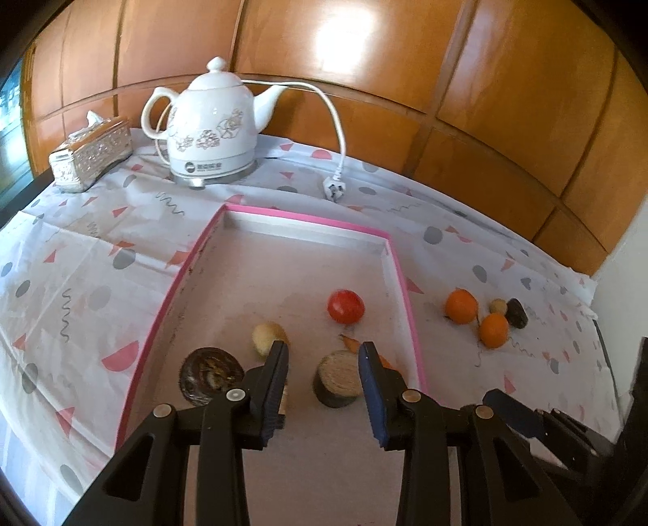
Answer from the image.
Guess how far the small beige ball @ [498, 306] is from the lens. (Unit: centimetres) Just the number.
26.7
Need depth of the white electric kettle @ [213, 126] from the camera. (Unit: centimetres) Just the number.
26.1
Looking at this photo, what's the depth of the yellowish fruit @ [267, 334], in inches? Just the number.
6.3
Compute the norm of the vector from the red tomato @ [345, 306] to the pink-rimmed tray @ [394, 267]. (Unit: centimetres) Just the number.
7.6
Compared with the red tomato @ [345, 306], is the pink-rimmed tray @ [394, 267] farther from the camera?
Yep
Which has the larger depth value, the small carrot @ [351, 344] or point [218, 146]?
point [218, 146]
